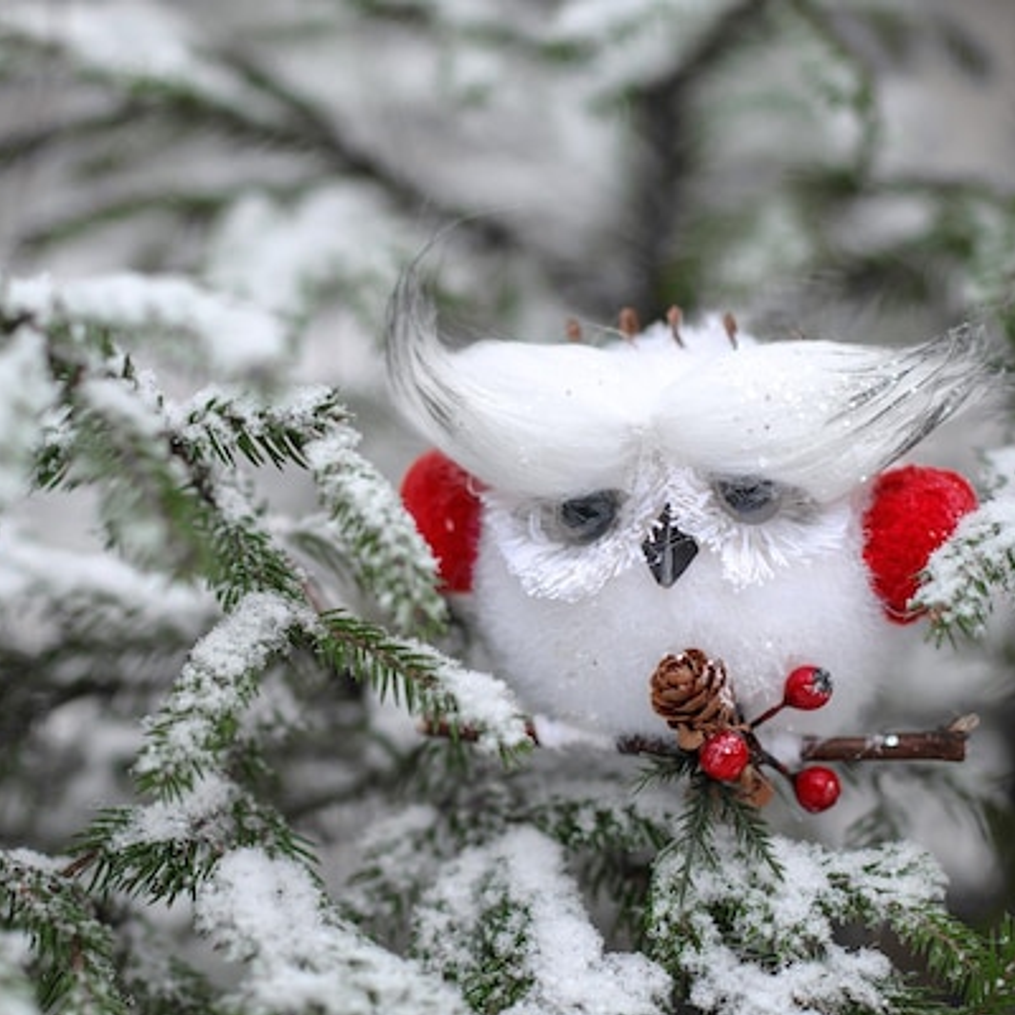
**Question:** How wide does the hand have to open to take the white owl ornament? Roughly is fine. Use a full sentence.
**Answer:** Measured across, the white owl ornament comes to 10cm.

